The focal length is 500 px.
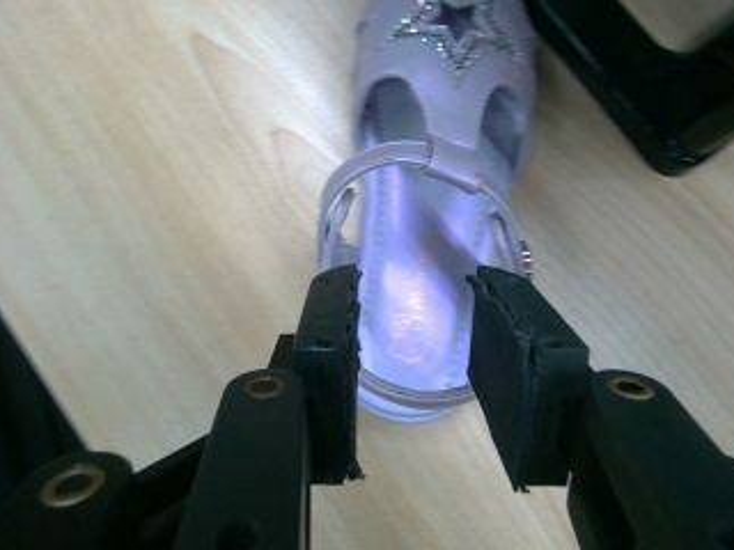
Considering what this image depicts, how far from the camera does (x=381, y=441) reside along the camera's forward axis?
0.194 metres

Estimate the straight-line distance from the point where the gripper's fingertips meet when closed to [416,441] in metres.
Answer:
0.100

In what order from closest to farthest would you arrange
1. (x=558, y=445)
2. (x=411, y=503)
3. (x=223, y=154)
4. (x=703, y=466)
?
1. (x=703, y=466)
2. (x=558, y=445)
3. (x=411, y=503)
4. (x=223, y=154)

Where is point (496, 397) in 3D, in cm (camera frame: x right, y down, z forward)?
(2.3, 2.2, 8.7)

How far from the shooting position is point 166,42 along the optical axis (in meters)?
0.216

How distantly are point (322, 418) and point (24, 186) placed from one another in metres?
0.197

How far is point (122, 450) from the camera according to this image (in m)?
0.194

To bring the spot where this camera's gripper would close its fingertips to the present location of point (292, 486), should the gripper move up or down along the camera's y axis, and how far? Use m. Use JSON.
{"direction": "down", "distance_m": 0.016}

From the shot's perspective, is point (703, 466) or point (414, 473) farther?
point (414, 473)

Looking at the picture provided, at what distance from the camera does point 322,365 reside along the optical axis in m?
0.074

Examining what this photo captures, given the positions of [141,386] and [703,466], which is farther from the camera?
[141,386]

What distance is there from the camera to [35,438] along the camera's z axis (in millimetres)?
200

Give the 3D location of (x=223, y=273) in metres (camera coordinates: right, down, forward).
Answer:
(-0.058, 0.000, 0.204)

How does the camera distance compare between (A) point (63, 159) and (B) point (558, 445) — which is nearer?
(B) point (558, 445)

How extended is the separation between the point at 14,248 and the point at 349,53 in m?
0.162

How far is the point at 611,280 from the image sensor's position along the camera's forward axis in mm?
202

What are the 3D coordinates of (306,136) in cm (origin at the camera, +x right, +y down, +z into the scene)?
(-2.6, -5.9, 21.3)

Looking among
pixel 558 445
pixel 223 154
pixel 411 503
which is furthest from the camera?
pixel 223 154

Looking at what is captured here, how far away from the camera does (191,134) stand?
0.694 ft

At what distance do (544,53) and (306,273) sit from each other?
0.141 meters

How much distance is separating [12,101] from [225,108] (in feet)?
0.295

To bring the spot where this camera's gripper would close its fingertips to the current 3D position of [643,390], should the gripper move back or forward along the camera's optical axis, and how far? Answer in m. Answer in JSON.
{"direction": "back", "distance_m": 0.043}

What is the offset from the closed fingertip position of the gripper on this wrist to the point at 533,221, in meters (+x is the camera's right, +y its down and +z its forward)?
(0.059, -0.029, 0.094)

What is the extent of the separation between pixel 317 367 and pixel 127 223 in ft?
0.537

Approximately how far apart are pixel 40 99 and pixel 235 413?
0.212 meters

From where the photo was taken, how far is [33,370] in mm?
201

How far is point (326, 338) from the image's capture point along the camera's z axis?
0.077 m
